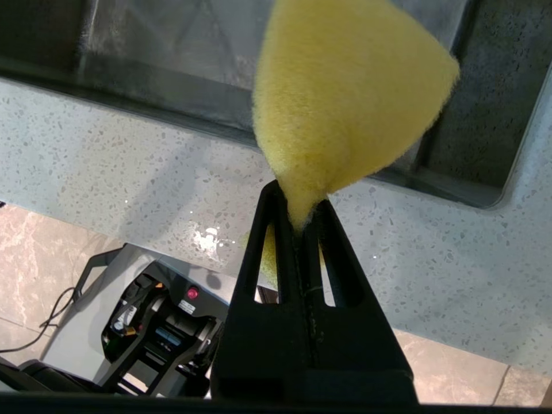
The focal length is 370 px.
Say whether pixel [0, 27] sits closer to the lens than pixel [298, 207] does.
Nope
Which is the closer of the two, pixel [469, 236] or pixel [273, 140]?
Pixel [273, 140]
I'd like the distance from the camera to pixel [190, 16].
0.497 m
